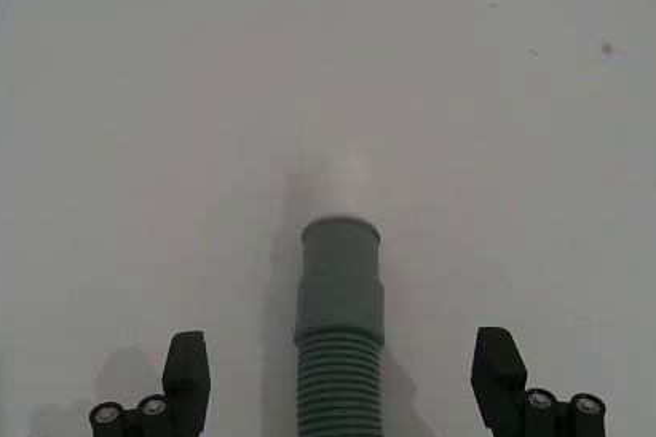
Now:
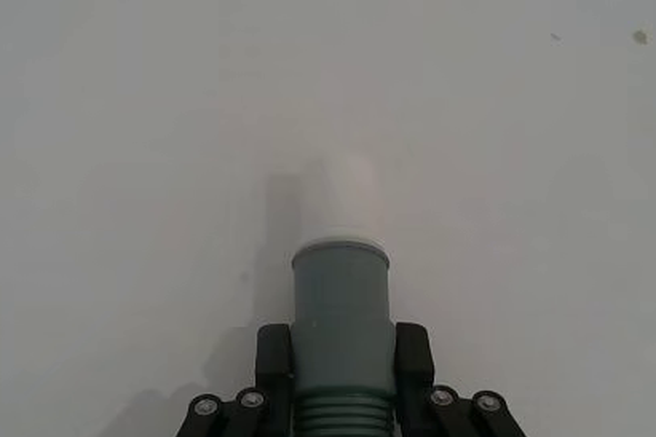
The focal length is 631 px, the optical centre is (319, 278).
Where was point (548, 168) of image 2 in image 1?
[517, 167]
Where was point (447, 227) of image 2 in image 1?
[433, 217]
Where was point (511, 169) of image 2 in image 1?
[486, 169]
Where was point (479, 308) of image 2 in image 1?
[460, 280]
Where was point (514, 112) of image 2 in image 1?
[488, 123]
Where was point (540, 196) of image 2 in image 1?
[510, 190]
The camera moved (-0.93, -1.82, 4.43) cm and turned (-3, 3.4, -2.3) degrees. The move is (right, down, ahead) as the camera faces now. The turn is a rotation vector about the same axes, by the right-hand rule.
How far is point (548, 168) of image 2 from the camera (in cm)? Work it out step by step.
In image 1: (517, 167)
Lens distortion: small
Without the rotation = (517, 167) rotated by (3, -3.4, 2.3) degrees = (483, 142)
Disparity in x = 483 - 548 = -65 px
Pixels from centre = 483 - 319 = 164 px
Depth = (focal length × move right - pixels from centre × move ahead) / disparity = (631 × (-0.93) - 164 × 4.43) / (-65) = (-586.83 - 726.52) / (-65) = -1313.35 / (-65) = 20.2 cm
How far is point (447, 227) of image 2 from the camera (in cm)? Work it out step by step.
In image 1: (433, 217)
Lens distortion: small
Without the rotation = (433, 217) rotated by (3, -3.4, 2.3) degrees = (398, 188)
Disparity in x = 398 - 447 = -49 px
Pixels from centre = 398 - 319 = 79 px
Depth = (focal length × move right - pixels from centre × move ahead) / disparity = (631 × (-0.93) - 79 × 4.43) / (-49) = (-586.83 - 349.97) / (-49) = -936.8 / (-49) = 19.1 cm
